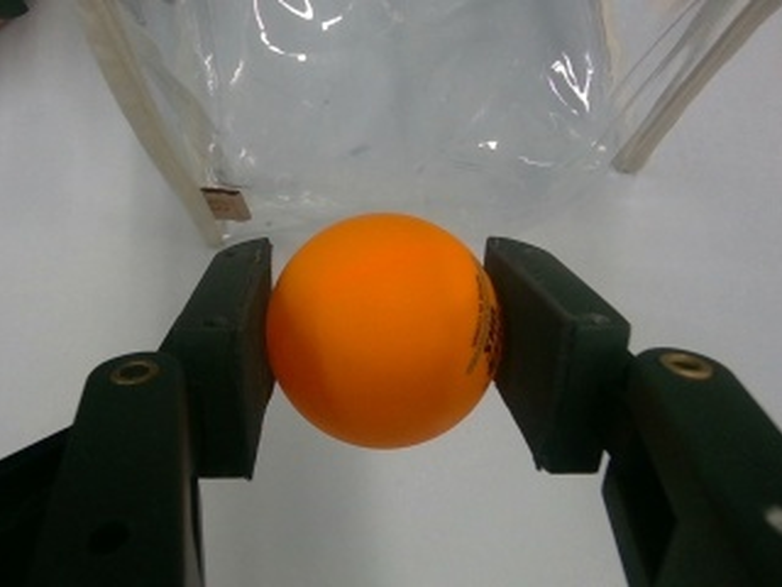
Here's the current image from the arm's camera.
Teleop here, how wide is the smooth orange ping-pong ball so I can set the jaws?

42 mm.

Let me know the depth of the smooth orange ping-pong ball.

87 mm.

